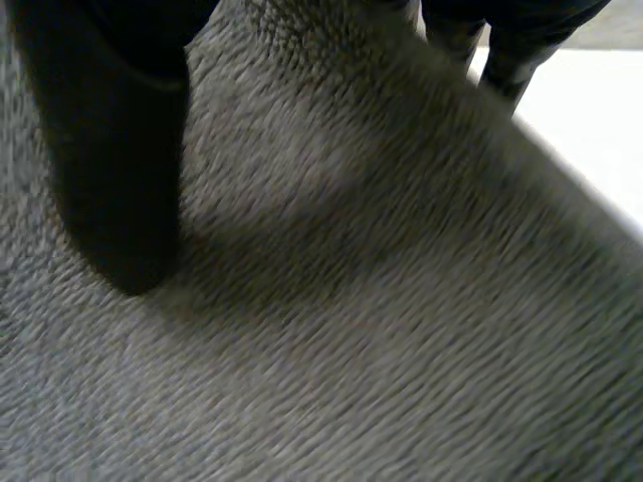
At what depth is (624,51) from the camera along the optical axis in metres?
0.496

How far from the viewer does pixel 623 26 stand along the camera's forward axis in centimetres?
50.2
